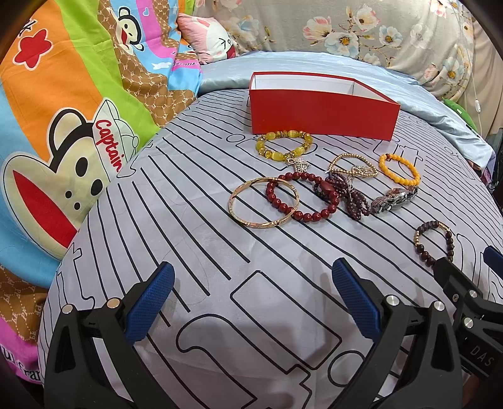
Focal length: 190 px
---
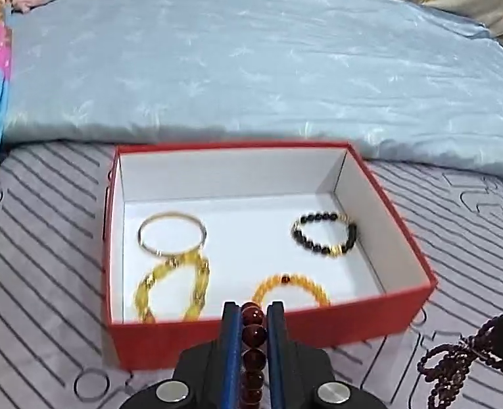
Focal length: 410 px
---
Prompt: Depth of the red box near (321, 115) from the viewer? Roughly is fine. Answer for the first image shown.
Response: 23 cm

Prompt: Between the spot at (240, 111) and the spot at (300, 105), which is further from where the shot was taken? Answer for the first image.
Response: the spot at (240, 111)

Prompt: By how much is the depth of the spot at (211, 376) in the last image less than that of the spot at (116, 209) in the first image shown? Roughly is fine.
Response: 9 cm

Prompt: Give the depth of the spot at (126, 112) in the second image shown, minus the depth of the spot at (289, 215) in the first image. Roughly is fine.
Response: 28 cm

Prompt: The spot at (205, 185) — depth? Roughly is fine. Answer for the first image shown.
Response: 19 cm

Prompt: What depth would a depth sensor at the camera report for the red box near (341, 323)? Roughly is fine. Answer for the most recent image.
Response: 26 cm

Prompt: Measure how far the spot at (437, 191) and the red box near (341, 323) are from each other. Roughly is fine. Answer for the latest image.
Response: 27 cm

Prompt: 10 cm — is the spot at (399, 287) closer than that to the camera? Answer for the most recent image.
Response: no

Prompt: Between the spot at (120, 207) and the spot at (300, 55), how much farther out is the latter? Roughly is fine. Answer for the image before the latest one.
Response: 66 cm

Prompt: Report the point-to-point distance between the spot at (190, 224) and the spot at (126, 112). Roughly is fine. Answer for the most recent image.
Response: 17 cm

